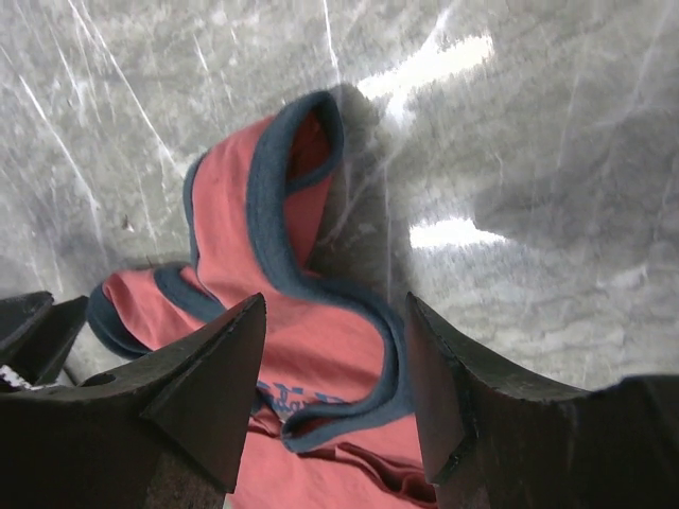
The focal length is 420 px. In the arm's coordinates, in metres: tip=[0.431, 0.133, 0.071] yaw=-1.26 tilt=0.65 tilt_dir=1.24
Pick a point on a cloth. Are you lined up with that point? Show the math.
Cloth: pixel (333, 397)
Going straight down, the gripper lands at: (400, 242)
Gap right in the image ≈ -0.029 m
Gap up in the image ≈ -0.102 m
Image right, in the arm's axes = (cos(yaw), sin(yaw)) = (cos(-1.26), sin(-1.26)) = (0.306, -0.952)
Image up, in the arm's axes = (-sin(yaw), cos(yaw)) = (0.952, 0.306)
Move = gap right · image right + gap up · image up = -0.029 · (0.306, -0.952) + (-0.102) · (0.952, 0.306) = (-0.106, -0.004) m
Goal = tip + move = (0.431, 0.133) + (-0.106, -0.004) = (0.325, 0.129) m
Distance to move = √((-0.106)² + (-0.004)²) = 0.106 m
Lined up (within 0.02 m)? 0.106 ≥ 0.02, so no
